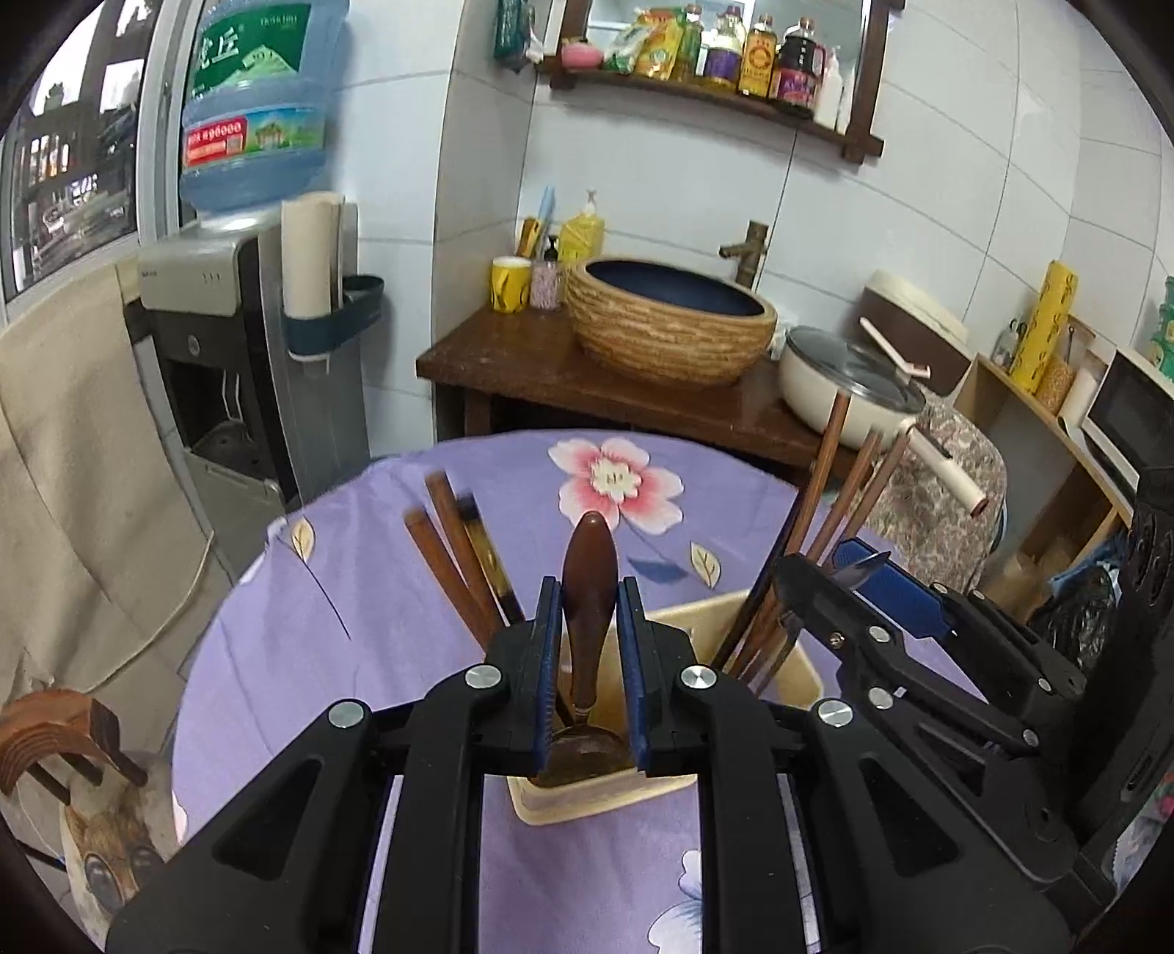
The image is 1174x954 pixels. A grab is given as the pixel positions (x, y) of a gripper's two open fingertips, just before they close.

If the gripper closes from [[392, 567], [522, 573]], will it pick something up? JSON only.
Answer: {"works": true}

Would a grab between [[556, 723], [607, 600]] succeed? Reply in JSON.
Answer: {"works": false, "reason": "misses"}

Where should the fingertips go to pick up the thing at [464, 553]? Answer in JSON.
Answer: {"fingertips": [[423, 620], [496, 527]]}

